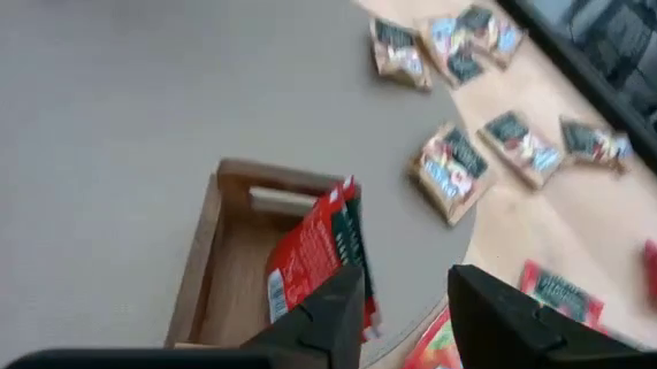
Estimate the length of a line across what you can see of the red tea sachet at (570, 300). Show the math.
Physical size ≈ 6.6 cm
Endpoints: (523, 274), (598, 316)
Apparent size = √((598 - 523)² + (316 - 274)²) = 86 px
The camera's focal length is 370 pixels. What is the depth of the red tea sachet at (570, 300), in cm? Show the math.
Depth = focal length · physical size / apparent size = 370 · 6.6 / 86 = 28.4 cm
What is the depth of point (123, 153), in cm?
21.9
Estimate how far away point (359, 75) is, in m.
0.317
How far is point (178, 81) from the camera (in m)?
0.255
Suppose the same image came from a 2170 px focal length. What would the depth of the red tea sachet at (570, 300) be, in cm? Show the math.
Depth = focal length · physical size / apparent size = 2170 · 6.6 / 86 = 166.5 cm
